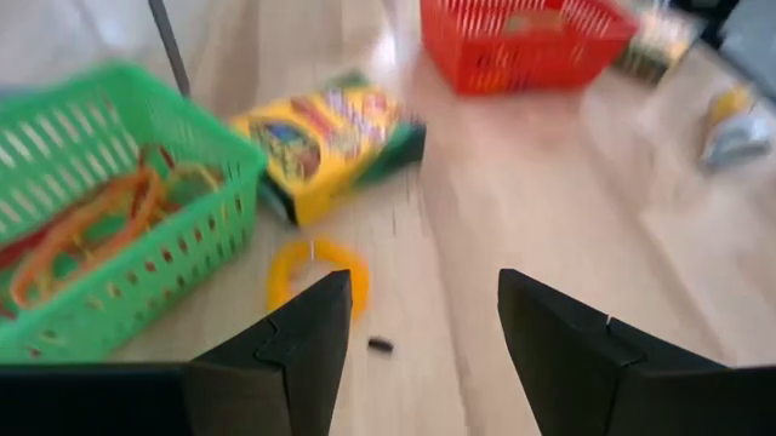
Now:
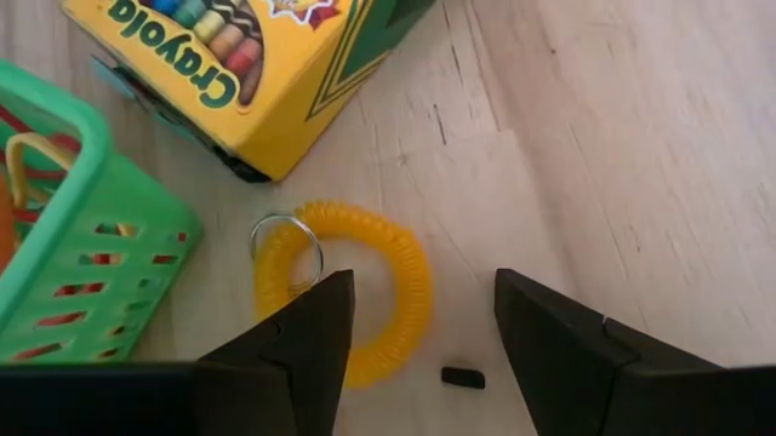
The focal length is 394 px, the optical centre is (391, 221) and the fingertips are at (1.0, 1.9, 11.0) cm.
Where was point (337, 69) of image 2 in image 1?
[352, 181]
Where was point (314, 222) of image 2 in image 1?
[315, 250]
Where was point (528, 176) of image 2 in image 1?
[435, 253]
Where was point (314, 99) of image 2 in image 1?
[337, 190]
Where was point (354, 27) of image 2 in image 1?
[365, 166]
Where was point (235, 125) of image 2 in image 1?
[299, 188]
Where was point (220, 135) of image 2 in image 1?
[290, 190]
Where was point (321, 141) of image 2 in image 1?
[329, 216]
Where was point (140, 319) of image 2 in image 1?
[191, 281]
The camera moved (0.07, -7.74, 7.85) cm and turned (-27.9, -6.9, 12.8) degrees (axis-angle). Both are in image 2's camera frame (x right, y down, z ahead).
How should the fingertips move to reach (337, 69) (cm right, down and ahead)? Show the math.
Match in image 1: (352, 181)
Lens distortion: small
Without the rotation = (352, 181) rotated by (27.9, 6.9, -12.8) degrees = (364, -32)
Parallax in y = -32 - 69 = -101 px
Pixels from centre = -32 - 221 = -253 px
Depth = (focal length * move down - pixels from centre * move ahead) / parallax = (394 * (-7.74) - (-253) * 7.85) / (-101) = (-3049.56 - (-1986.05)) / (-101) = -1063.51 / (-101) = 10.5 cm
Right of the camera = (x - centre x) * depth / focal length = (337 - 391) * 10.5 / 394 = -1.4 cm
Down from the camera = (y - centre y) * depth / focal length = (69 - 221) * 10.5 / 394 = -4.1 cm
Offset = (right, down, depth) - fingertips = (-1.4, -4.1, 10.5) - (1.0, 1.9, 11.0) = (-2.4, -6.0, -0.5) cm
Between the fingers? no
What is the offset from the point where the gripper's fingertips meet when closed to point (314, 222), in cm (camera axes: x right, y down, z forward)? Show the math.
Match in image 1: (315, 250)
Lens distortion: small
Without the rotation = (315, 250) rotated by (27.9, 6.9, -12.8) degrees = (346, 63)
Parallax in y = 63 - 222 = -159 px
Pixels from centre = 63 - 221 = -158 px
Depth = (focal length * move down - pixels from centre * move ahead) / parallax = (394 * (-7.74) - (-158) * 7.85) / (-159) = (-3049.56 - (-1240.3)) / (-159) = -1809.26 / (-159) = 11.4 cm
Right of the camera = (x - centre x) * depth / focal length = (314 - 391) * 11.4 / 394 = -2.2 cm
Down from the camera = (y - centre y) * depth / focal length = (222 - 221) * 11.4 / 394 = 0.0 cm
Offset = (right, down, depth) - fingertips = (-2.2, 0.0, 11.4) - (1.0, 1.9, 11.0) = (-3.2, -1.9, 0.4) cm
Between the fingers? maybe
